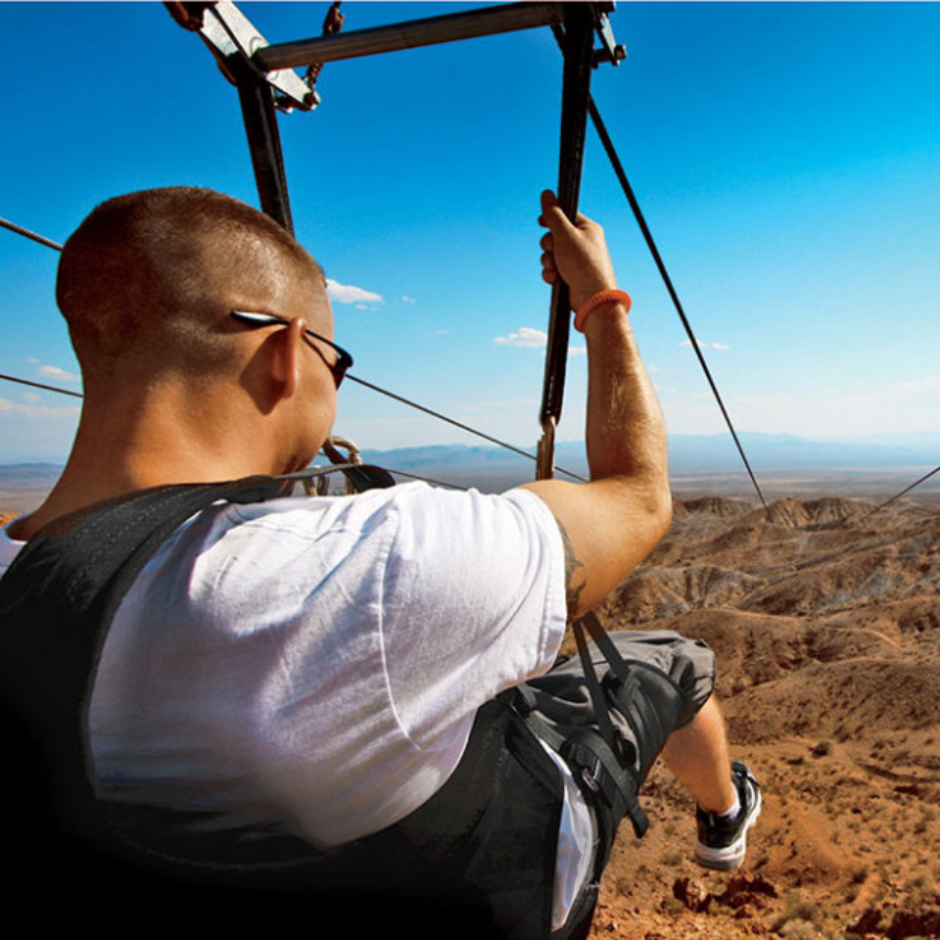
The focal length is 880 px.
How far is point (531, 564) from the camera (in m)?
0.650
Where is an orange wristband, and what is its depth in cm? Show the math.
Pixel: (599, 302)
Endpoints: (575, 319), (625, 291)
Span in the image = √((625 − 575)² + (319 − 291)²) = 57 px
Actual span ≈ 5.5 cm
Depth = focal length × actual span ÷ span in the image = 880 × 5.5 ÷ 57 = 84.9 cm
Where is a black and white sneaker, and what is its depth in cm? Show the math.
Pixel: (725, 830)
Endpoints: (710, 867), (751, 773)
Span in the image = √((751 − 710)² + (867 − 773)²) = 103 px
Actual span ≈ 16.7 cm
Depth = focal length × actual span ÷ span in the image = 880 × 16.7 ÷ 103 = 142.7 cm
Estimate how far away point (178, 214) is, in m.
0.771
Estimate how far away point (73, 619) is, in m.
0.583
